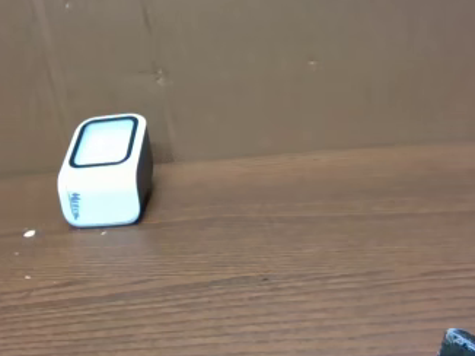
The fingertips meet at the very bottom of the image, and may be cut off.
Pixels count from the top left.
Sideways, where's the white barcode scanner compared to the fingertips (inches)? 4.2 inches left.
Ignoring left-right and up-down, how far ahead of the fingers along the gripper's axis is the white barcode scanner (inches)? 15.2 inches in the pointing direction.
